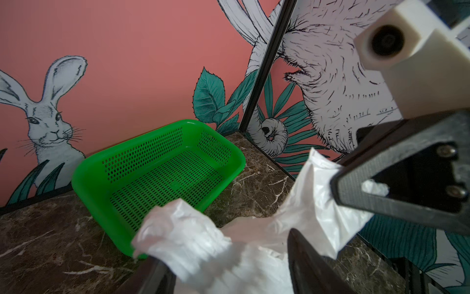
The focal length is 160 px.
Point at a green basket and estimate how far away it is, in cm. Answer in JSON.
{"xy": [180, 161], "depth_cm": 55.8}
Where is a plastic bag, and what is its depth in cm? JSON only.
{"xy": [199, 253], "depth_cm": 8.4}
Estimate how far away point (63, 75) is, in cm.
31.6
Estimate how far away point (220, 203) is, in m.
0.49
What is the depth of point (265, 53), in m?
0.68
